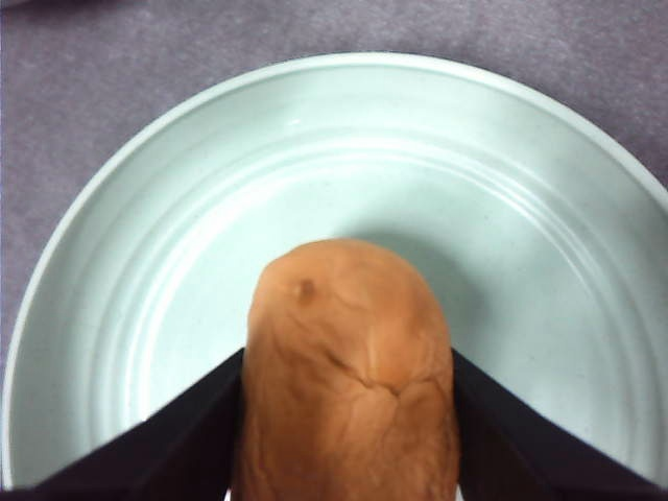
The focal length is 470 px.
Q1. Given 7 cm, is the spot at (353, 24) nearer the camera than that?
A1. Nope

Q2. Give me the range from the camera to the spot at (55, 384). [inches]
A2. 5.7

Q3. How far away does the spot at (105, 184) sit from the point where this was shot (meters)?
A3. 0.141

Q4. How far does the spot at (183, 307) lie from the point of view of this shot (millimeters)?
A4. 151

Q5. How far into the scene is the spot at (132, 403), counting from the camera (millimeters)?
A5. 150

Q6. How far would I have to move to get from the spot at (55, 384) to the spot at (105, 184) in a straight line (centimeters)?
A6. 6.3

